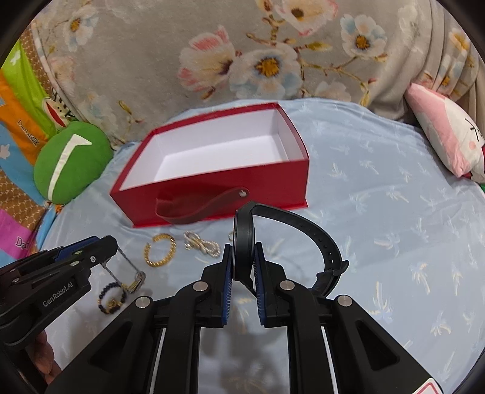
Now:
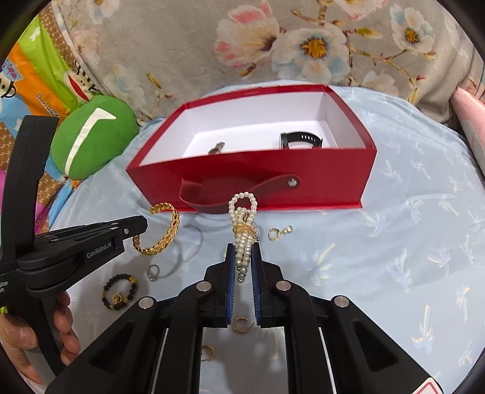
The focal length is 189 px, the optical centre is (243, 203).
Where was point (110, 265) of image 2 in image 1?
[101, 276]
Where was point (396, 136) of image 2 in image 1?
[345, 139]
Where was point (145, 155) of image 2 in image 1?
[123, 179]
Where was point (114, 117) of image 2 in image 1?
[90, 143]
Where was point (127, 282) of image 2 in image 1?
[119, 288]
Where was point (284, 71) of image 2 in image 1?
[241, 91]
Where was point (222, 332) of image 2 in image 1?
hidden
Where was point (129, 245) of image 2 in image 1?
[117, 258]
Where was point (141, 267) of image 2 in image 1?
[128, 275]
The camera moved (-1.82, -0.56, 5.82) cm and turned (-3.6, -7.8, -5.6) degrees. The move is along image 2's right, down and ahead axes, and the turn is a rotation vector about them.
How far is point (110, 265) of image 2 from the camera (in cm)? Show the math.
Match in image 1: (101, 276)
Lens distortion: too large to triangulate
Depth by eye ≈ 23.4 cm
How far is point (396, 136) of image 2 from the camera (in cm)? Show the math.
Match in image 1: (345, 139)
Lens distortion: too large to triangulate
Depth by eye ≈ 29.6 cm
